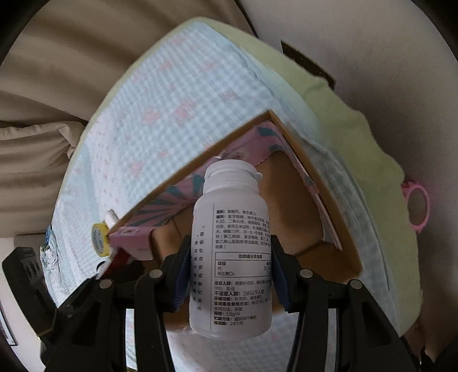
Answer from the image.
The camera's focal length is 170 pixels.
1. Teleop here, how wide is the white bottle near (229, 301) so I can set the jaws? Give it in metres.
roughly 0.046 metres
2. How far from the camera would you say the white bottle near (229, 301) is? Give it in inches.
The camera is 3.0 inches from the white bottle near (229, 301).
